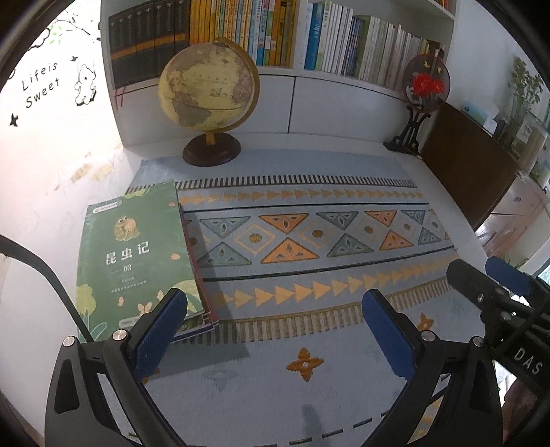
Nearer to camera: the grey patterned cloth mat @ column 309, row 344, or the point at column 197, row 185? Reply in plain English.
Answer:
The grey patterned cloth mat @ column 309, row 344 is in front.
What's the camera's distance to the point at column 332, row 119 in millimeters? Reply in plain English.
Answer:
The camera is 531 mm from the point at column 332, row 119.
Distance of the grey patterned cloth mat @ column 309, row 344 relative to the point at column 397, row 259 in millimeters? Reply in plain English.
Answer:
Close to 209 mm.
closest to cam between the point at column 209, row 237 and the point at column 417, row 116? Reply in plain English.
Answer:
The point at column 209, row 237, it seems.
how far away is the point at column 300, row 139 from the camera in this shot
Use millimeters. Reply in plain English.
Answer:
Around 537 mm.
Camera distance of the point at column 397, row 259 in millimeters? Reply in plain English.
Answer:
The point at column 397, row 259 sits about 313 mm away.
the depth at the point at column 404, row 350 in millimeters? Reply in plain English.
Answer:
The camera is 61 mm from the point at column 404, row 350.
